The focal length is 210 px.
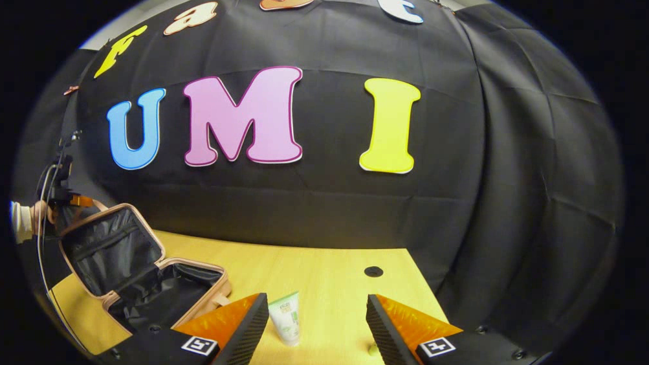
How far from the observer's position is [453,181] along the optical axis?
0.576 m

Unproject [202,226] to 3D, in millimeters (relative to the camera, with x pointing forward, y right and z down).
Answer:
(632, -432, 165)

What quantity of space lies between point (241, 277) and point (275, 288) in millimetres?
114

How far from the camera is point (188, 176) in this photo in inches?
21.95

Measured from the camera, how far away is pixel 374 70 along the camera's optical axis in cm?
49.0

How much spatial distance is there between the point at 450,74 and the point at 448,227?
0.586 meters

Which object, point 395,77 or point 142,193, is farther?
point 142,193

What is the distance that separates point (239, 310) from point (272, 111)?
514 millimetres

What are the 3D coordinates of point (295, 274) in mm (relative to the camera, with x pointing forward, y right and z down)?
(508, -78, 281)

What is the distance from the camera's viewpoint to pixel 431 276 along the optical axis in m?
0.671

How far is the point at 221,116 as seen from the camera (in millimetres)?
500

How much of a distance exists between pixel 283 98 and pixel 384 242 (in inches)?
22.79

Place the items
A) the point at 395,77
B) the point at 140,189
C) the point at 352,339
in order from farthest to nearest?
the point at 140,189, the point at 395,77, the point at 352,339

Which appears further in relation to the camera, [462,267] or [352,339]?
[462,267]

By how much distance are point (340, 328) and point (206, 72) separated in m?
0.811

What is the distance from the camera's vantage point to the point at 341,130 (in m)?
0.532

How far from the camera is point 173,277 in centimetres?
40.7

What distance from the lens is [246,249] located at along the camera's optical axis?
0.639 m

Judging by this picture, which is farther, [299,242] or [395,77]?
[299,242]

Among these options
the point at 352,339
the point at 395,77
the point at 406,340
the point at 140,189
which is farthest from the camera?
the point at 140,189

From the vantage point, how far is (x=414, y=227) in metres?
0.620

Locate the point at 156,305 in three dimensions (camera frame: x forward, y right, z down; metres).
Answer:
(0.280, -0.396, 0.309)

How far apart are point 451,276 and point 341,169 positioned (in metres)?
0.641
